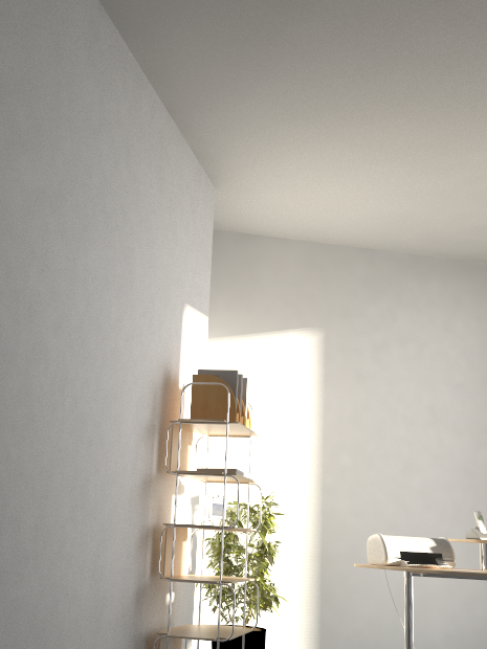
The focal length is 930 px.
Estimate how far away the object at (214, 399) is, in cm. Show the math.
Endpoints: (191, 395), (241, 395)
Actual span ≈ 26.1 cm
Span in the image = 241 - 191 = 50 px
Depth = focal length × actual span / span in the image = 930 × 26.1 / 50 = 485.5 cm
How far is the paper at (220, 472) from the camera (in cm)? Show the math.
Endpoints: (196, 471), (243, 472)
Actual span ≈ 25.0 cm
Span in the image = √((243 - 196)² + (472 - 471)²) = 47 px
Depth = focal length × actual span / span in the image = 930 × 25.0 / 47 = 494.7 cm
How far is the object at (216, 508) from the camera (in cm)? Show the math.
Endpoints: (199, 505), (236, 505)
Actual span ≈ 18.6 cm
Span in the image = 236 - 199 = 37 px
Depth = focal length × actual span / span in the image = 930 × 18.6 / 37 = 467.5 cm
